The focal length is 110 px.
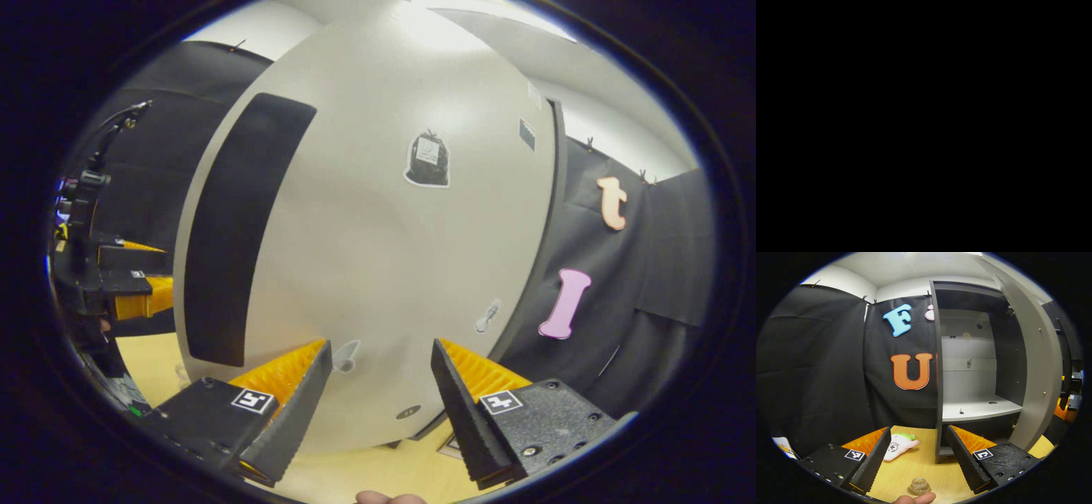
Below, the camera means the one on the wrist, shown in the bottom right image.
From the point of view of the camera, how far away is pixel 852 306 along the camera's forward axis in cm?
62.6

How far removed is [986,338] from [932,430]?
2.621ft

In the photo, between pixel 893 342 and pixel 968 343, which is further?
pixel 893 342

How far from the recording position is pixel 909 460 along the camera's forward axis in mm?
427

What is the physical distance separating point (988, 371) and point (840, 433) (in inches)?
44.85

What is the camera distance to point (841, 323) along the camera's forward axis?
591 millimetres

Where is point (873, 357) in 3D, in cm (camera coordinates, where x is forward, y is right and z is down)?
(83.0, -40.7, -19.0)

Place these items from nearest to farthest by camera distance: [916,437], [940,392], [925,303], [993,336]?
[940,392] → [993,336] → [916,437] → [925,303]

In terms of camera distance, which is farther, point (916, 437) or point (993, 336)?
point (916, 437)

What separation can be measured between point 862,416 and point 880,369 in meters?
0.470

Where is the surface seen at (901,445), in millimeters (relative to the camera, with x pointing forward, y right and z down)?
(464, -112, 388)

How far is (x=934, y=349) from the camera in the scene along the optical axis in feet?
2.584

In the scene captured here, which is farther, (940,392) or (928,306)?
(928,306)

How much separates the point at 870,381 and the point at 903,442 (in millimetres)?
603

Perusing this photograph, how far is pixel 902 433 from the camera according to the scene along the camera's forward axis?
534mm

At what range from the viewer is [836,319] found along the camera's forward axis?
21.05 inches

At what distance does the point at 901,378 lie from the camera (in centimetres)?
81.0

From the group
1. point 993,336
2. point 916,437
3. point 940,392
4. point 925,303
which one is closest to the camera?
point 940,392

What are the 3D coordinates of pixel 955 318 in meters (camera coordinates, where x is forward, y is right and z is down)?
(0.563, 0.189, -0.401)

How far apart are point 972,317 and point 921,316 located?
437 mm

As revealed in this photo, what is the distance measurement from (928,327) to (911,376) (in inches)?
17.88

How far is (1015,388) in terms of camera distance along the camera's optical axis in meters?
0.377

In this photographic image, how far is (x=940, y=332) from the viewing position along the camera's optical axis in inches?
12.38
